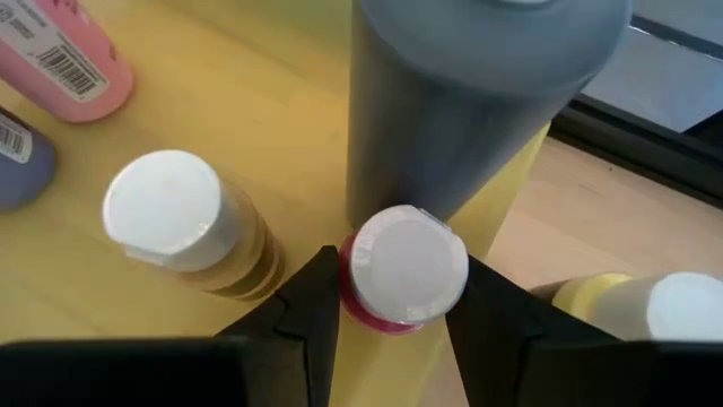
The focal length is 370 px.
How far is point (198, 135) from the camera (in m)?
0.201
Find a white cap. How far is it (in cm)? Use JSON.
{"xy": [181, 226], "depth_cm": 8.3}
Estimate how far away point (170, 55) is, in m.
0.215
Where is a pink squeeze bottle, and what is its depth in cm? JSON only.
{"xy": [57, 51], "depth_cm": 15.7}
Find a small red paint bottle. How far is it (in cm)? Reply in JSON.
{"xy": [403, 271], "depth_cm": 8.2}
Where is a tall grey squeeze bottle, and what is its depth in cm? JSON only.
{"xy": [475, 102], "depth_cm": 6.1}
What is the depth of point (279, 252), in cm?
16.0
